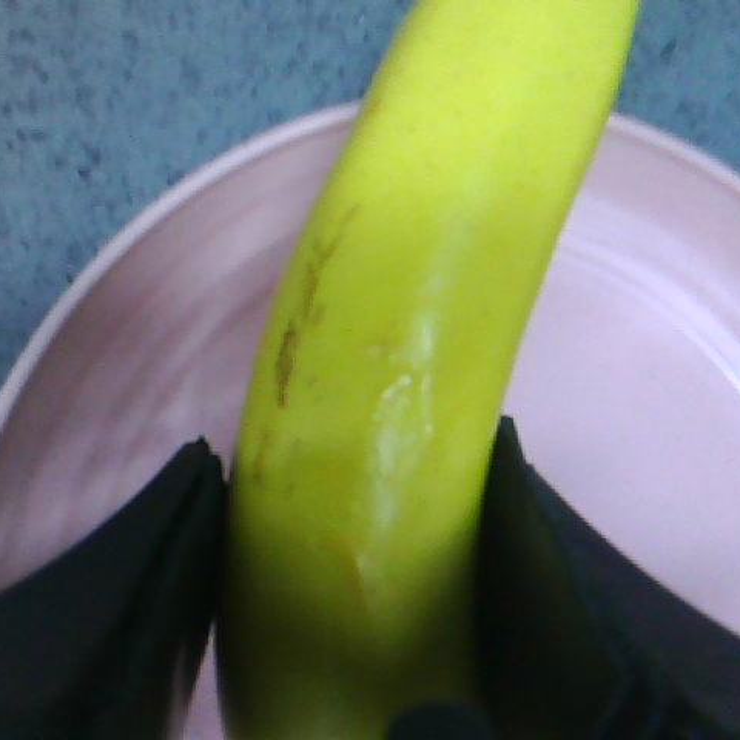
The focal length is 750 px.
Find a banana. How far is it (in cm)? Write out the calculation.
Position in the image: (413, 276)
Opposite edges: (265, 328), (505, 385)
Size in pixels = √((505 - 265)² + (385 - 328)²) = 247 px
Real size ≈ 3.6 cm
Distance = focal length × real size / size in pixels = 750 × 3.6 / 247 = 10.9 cm
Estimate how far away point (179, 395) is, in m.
0.148
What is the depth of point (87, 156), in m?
0.165
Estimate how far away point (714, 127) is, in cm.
19.8
